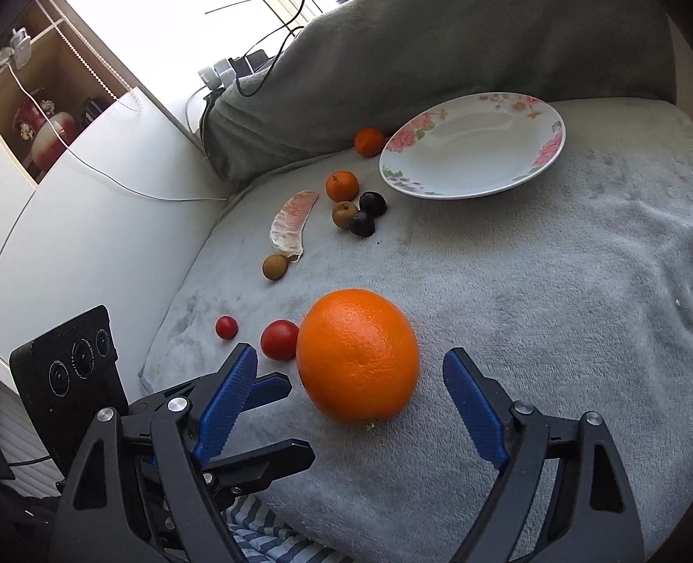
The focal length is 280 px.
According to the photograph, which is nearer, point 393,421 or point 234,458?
point 234,458

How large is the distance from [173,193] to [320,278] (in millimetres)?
445

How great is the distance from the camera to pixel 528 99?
0.179 metres

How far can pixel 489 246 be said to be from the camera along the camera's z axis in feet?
0.550

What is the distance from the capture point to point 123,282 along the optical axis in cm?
39.1

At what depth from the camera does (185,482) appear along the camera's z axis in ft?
0.134

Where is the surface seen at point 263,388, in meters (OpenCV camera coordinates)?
(-0.051, 0.066, 0.157)

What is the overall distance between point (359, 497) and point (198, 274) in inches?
17.51

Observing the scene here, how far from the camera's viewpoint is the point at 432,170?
0.767 ft

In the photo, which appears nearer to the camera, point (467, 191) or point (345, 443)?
point (345, 443)

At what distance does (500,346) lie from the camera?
0.127 m

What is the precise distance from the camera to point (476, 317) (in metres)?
0.145

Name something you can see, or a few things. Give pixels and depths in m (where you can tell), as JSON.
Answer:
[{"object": "big orange", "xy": [358, 356], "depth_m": 0.117}, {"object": "floral plate", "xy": [473, 146], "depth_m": 0.226}, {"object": "white wall", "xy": [89, 207]}]

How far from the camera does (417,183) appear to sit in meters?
0.217

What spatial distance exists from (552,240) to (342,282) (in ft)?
0.535

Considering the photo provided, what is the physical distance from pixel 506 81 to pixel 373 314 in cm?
30.9

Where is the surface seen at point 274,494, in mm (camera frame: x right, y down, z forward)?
(-49, 145, 142)

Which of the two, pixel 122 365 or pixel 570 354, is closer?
pixel 570 354
